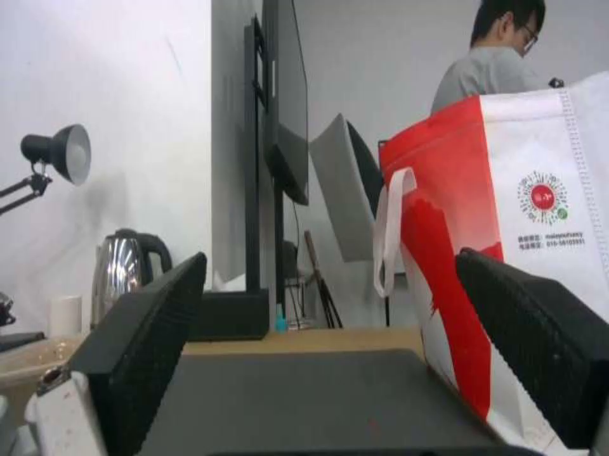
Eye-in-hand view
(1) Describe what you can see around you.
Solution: I'm looking across a desk from a low angle, with my dark gripper fingers at either side of the view. A red and white bag stands on the right, with screens behind it and a metal kettle and a desk lamp on the left. A person with dark hair and glasses is in the background, facing away.
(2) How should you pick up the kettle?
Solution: By its black handle, keeping it upright.
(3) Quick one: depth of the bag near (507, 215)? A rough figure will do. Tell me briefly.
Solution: The depth is 35 cm.
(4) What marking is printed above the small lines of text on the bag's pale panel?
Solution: There is a round, scannable-style code with a red centre.
